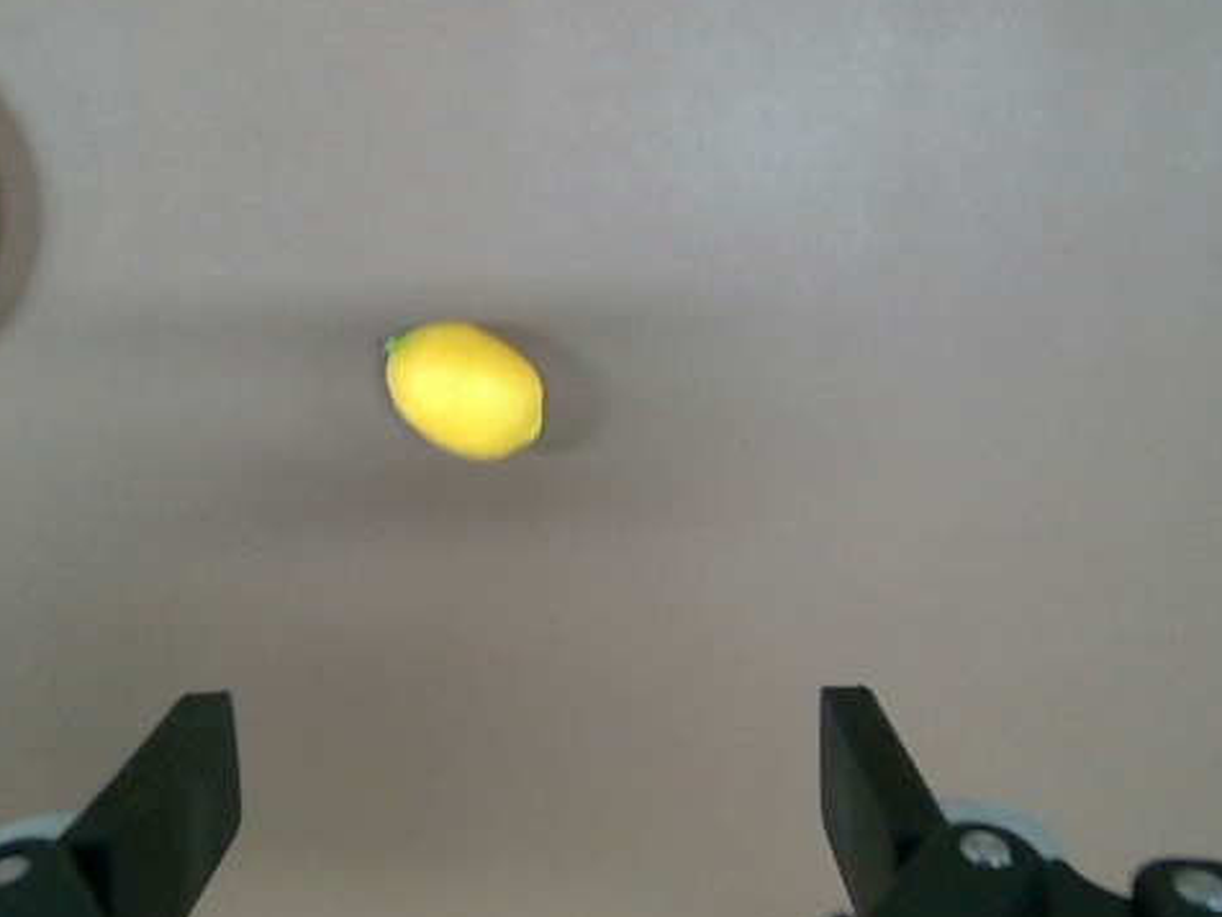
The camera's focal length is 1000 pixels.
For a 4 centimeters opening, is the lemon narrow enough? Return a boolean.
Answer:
False
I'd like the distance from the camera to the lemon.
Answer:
50.4 centimeters
